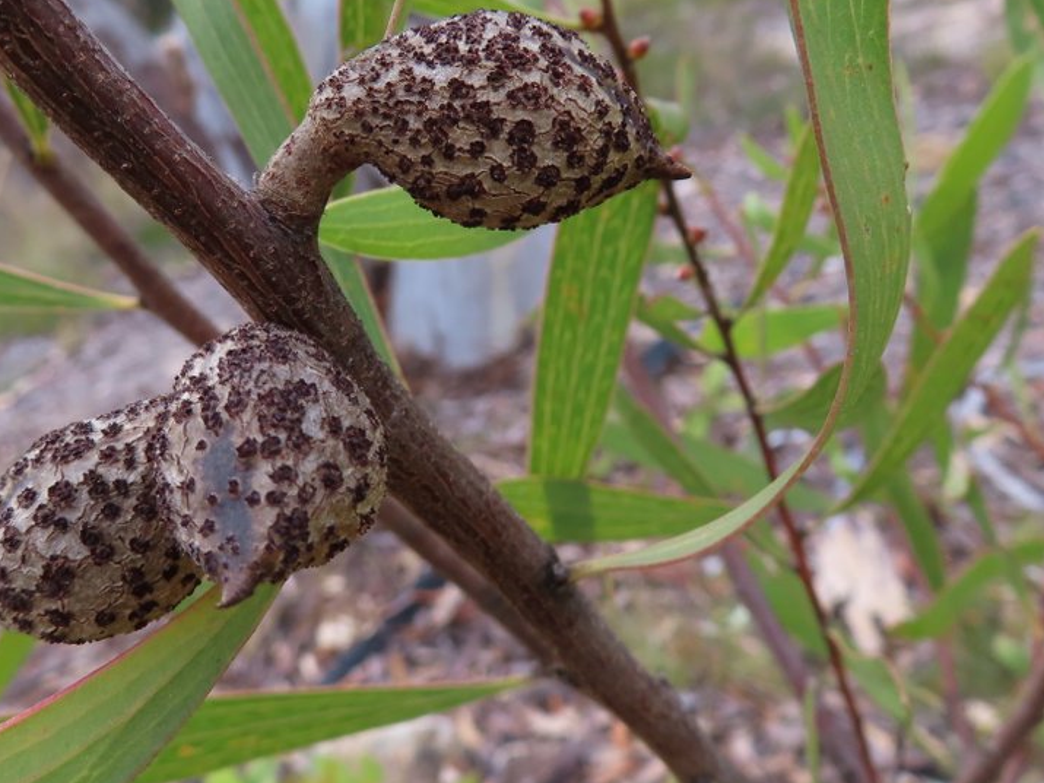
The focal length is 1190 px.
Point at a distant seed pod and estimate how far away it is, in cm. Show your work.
Location: (473, 124)
Edges: (281, 145), (646, 117)
Apparent size = sqrt((646 - 281)^2 + (145 - 117)^2) = 366 px
True size ≈ 2.7 cm
Depth = focal length * true size / apparent size = 1190 * 2.7 / 366 = 8.8 cm
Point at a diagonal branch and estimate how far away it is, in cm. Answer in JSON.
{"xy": [189, 192], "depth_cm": 9.0}
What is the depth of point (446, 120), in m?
0.09
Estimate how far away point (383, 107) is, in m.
0.09
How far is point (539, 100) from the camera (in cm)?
8.3
